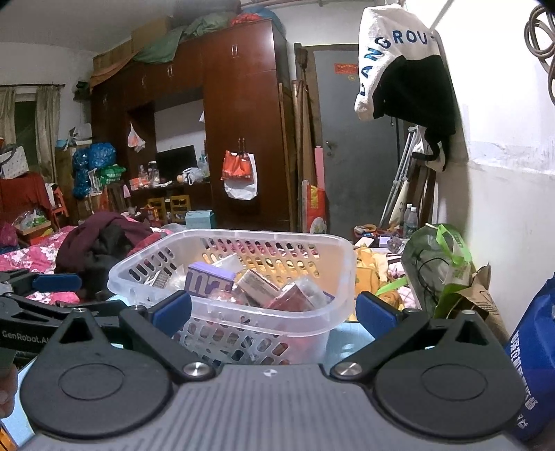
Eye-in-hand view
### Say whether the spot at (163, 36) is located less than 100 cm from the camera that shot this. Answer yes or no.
No

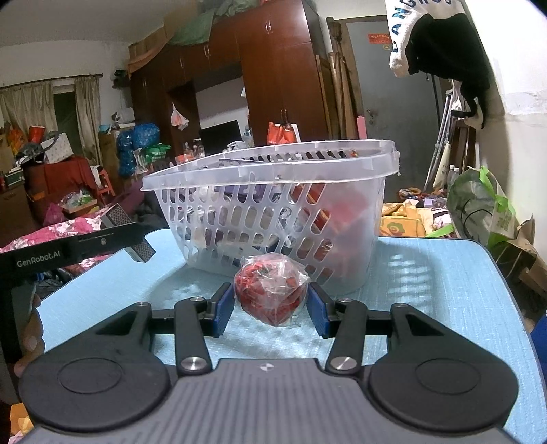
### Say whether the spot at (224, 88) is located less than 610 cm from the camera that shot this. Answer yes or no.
Yes

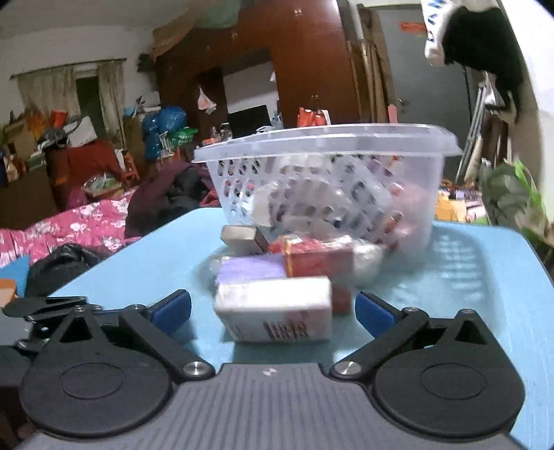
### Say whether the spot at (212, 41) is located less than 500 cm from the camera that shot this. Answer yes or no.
Yes

